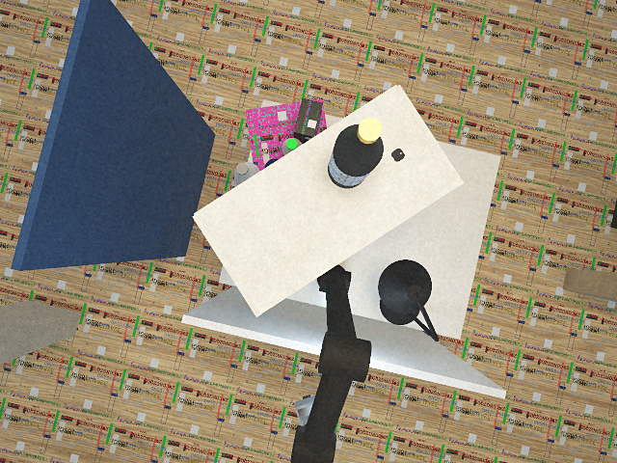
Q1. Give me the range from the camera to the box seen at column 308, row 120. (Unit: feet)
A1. 4.3 ft.

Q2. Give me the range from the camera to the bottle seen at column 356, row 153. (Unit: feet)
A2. 2.1 ft.

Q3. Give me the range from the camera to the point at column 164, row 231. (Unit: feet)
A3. 6.1 ft.

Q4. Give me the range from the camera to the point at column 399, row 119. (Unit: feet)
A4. 2.9 ft.

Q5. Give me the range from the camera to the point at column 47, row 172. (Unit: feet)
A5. 3.2 ft.

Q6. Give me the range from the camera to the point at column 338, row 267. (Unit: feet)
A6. 4.7 ft.

